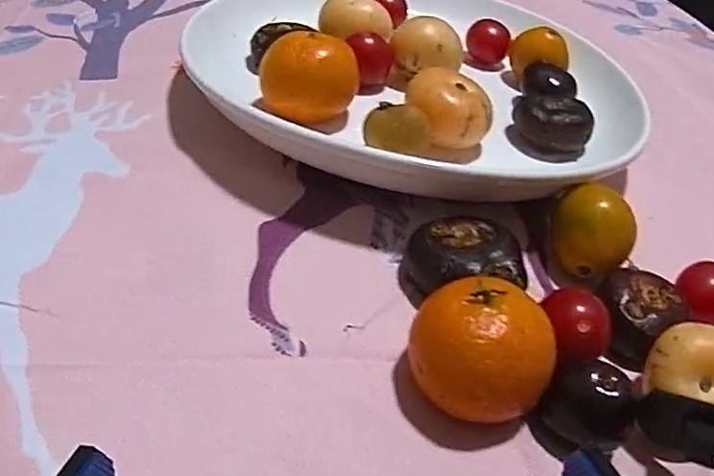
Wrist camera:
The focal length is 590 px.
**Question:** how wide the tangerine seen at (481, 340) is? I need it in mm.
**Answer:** 45 millimeters

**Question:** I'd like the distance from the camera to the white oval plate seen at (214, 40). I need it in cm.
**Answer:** 30.4 centimeters

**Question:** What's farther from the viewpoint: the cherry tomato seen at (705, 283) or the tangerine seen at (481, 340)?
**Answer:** the cherry tomato

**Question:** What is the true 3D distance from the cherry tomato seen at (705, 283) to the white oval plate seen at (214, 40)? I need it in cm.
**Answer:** 27.7 centimeters

